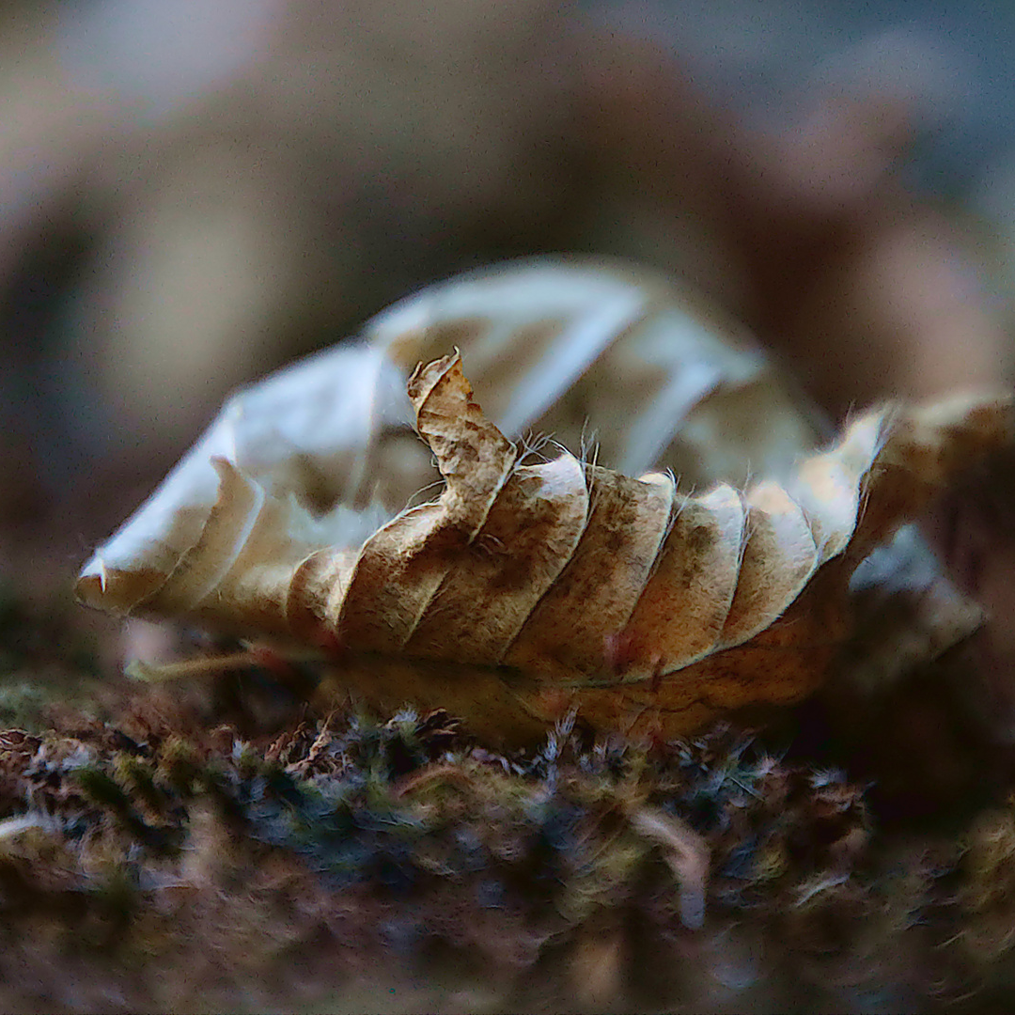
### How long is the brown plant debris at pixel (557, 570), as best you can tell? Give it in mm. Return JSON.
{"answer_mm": 60}

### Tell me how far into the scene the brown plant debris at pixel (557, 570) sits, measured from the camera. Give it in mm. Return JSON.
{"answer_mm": 95}

